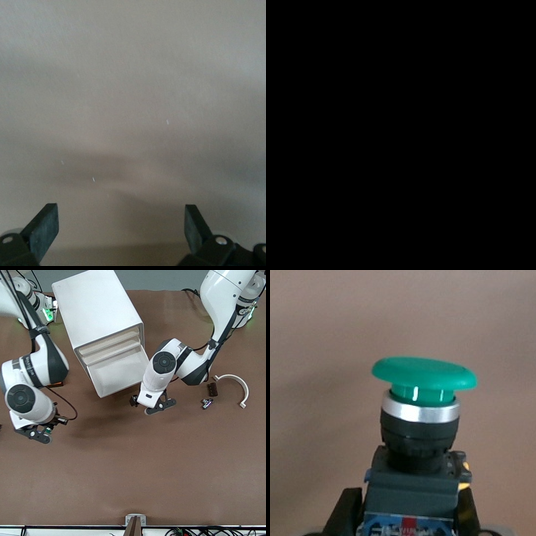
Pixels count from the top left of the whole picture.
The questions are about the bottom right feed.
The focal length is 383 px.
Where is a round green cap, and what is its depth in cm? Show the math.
Pixel: (423, 376)
Opposite edges: (371, 372), (473, 388)
Apparent span = sqrt((473 - 371)**2 + (388 - 372)**2) = 103 px
Physical span ~ 3.7 cm
Distance from the camera = focal length * physical span / apparent span = 383 * 3.7 / 103 = 13.8 cm
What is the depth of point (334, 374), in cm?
29.0
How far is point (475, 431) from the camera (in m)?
0.318
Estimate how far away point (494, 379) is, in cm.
31.1
